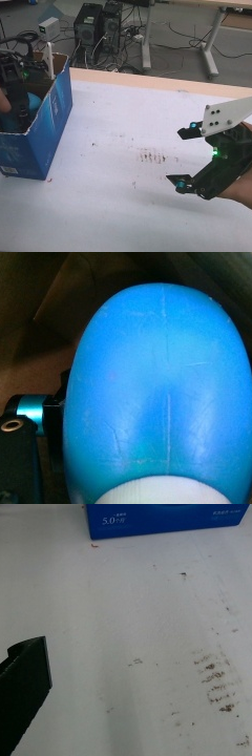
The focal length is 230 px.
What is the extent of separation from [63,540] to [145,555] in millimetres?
124

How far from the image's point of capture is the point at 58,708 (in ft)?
0.74

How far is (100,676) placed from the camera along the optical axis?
24.3 cm

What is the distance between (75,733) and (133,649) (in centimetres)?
10.4

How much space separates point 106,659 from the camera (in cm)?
25.3

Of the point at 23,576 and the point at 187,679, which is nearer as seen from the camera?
the point at 187,679

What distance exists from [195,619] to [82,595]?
145 millimetres

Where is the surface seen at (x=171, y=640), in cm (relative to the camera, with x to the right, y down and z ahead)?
(5.3, 1.3, 26.5)

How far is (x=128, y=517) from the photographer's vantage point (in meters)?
0.32

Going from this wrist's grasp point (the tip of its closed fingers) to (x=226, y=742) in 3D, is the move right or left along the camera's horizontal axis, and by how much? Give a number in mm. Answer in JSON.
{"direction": "right", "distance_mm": 84}

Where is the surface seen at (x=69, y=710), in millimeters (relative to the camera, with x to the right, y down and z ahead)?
(-55, 79, 226)

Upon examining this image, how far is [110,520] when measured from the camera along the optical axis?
0.31 m

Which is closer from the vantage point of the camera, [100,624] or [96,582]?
[100,624]

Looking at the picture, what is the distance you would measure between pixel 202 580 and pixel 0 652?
26.8 cm

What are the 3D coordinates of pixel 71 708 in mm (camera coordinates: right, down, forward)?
(-53, 77, 227)

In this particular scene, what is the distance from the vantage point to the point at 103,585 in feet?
0.99

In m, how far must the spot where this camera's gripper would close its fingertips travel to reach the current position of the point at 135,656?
0.14

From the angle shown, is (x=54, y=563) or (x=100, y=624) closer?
(x=100, y=624)

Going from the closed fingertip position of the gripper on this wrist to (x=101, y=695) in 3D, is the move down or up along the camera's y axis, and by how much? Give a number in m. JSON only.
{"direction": "down", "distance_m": 0.061}

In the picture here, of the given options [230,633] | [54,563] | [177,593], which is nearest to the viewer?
[230,633]

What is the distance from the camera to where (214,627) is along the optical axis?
10.82 inches

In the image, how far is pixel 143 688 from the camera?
0.780 ft

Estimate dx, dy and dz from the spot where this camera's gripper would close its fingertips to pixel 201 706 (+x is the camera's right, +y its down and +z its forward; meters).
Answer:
(0.064, 0.072, 0.118)

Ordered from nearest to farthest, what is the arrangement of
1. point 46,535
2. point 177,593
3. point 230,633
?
point 230,633 < point 177,593 < point 46,535

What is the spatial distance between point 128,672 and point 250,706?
0.13 m

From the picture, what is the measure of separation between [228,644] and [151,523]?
20.3cm

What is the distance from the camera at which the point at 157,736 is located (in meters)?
0.22
